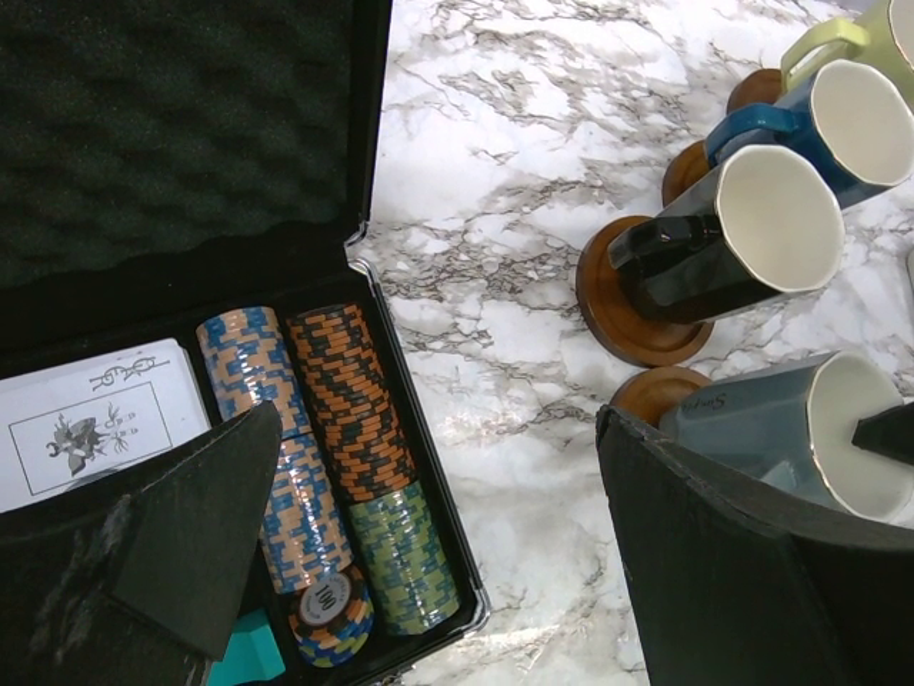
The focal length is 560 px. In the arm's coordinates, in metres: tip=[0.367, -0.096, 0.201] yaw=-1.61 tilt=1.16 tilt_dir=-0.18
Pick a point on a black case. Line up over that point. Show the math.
Black case: at (189, 142)
Where the gripper would land: (361, 457)
Gap right in the picture: about -0.085 m
Gap up in the picture: about 0.117 m
Picture right, in the arm's axes = (cos(yaw), sin(yaw)) = (cos(-1.61), sin(-1.61)) = (-0.039, -0.999)
Picture up, in the arm's axes = (-sin(yaw), cos(yaw)) = (0.999, -0.039)
Move = gap right * picture right + gap up * picture up = -0.085 * (-0.039, -0.999) + 0.117 * (0.999, -0.039) = (0.120, 0.080) m
New position = tip + move = (0.367, -0.096) + (0.120, 0.080) = (0.487, -0.016) m
Distance to move = sqrt(0.120^2 + 0.080^2) = 0.144 m
Already lined up (within 0.02 m)? 0.144 >= 0.02, so no
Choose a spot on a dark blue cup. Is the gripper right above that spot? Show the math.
Dark blue cup: at (846, 120)
Where the gripper would land: (361, 457)
Gap right in the picture: about 0.263 m
Gap up in the picture: about 0.195 m
Picture right, in the arm's axes = (cos(yaw), sin(yaw)) = (cos(-1.61), sin(-1.61)) = (-0.039, -0.999)
Picture up, in the arm's axes = (-sin(yaw), cos(yaw)) = (0.999, -0.039)
Move = gap right * picture right + gap up * picture up = 0.263 * (-0.039, -0.999) + 0.195 * (0.999, -0.039) = (0.185, -0.270) m
New position = tip + move = (0.367, -0.096) + (0.185, -0.270) = (0.552, -0.366) m
Distance to move = sqrt(0.185^2 + (-0.270)^2) = 0.327 m
Lined up (within 0.02 m)? 0.327 >= 0.02, so no
